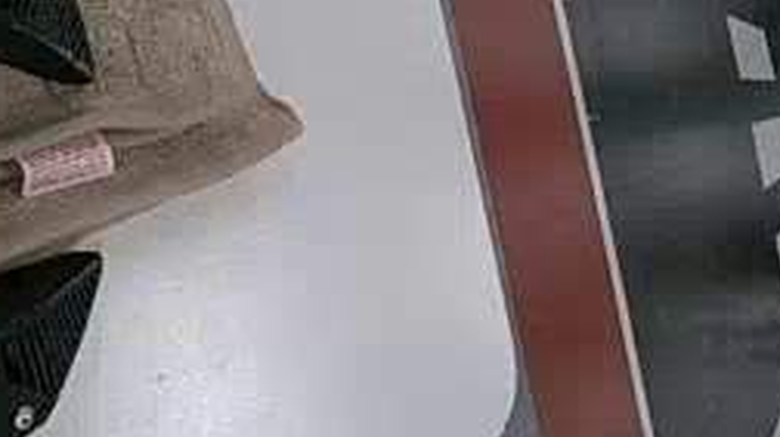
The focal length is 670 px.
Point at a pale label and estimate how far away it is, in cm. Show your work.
Pixel: (69, 165)
Endpoints: (24, 176), (113, 151)
Size in the image = sqrt((113 - 24)^2 + (176 - 151)^2) = 92 px
Actual size ≈ 2.7 cm
Distance from the camera = focal length * actual size / size in the image = 670 * 2.7 / 92 = 19.7 cm
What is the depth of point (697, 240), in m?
3.80
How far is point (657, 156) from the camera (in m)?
3.53
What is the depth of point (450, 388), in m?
0.33
